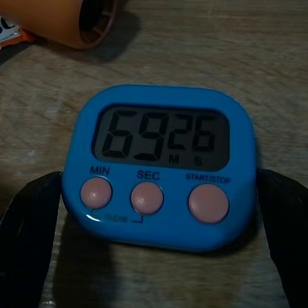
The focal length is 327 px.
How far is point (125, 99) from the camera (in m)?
0.125
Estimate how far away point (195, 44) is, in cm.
16.5
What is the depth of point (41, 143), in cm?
14.6
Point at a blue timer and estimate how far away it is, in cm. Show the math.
Pixel: (158, 165)
Endpoints: (68, 154), (254, 177)
Size in pixels = √((254 − 68)² + (177 − 154)²) = 187 px
Real size ≈ 6.4 cm
Depth = focal length × real size / size in pixels = 327 × 6.4 / 187 = 11.2 cm
